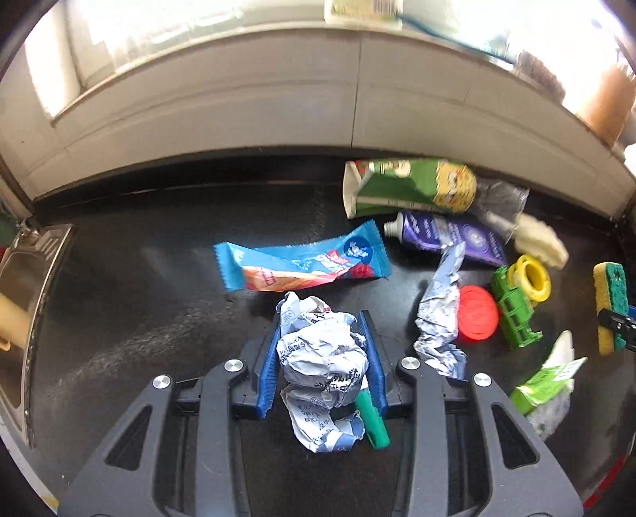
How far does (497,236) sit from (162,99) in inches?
15.89

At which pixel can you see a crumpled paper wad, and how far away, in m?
[322, 358], 0.088 m

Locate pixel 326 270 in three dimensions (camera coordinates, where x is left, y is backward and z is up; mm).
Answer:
(-6, -168, -8)

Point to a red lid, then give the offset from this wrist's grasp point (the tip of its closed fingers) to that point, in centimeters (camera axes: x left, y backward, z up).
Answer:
(477, 313), offset (-13.1, -3.6, -1.1)

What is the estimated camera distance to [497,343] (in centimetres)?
16.7

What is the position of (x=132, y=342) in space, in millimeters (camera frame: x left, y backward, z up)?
(170, -165, -77)

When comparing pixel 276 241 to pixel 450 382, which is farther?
pixel 276 241

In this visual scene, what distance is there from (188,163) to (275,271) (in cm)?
19.4

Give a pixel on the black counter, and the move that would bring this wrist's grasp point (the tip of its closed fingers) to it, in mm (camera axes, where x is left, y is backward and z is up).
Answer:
(139, 298), offset (173, -58, -5)

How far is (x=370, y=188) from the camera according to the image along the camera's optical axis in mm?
204

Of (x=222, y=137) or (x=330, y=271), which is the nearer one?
(x=330, y=271)

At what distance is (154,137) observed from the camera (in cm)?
21.8

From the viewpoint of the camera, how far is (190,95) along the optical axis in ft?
0.597

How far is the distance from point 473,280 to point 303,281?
166 millimetres

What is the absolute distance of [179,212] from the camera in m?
0.246

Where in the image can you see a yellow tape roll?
[531,276]

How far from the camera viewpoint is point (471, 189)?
203mm

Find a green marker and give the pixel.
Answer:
(371,417)

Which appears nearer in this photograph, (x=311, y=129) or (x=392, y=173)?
(x=392, y=173)

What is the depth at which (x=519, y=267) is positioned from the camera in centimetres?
18.9

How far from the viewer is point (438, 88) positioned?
170mm

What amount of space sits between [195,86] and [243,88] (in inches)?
2.06
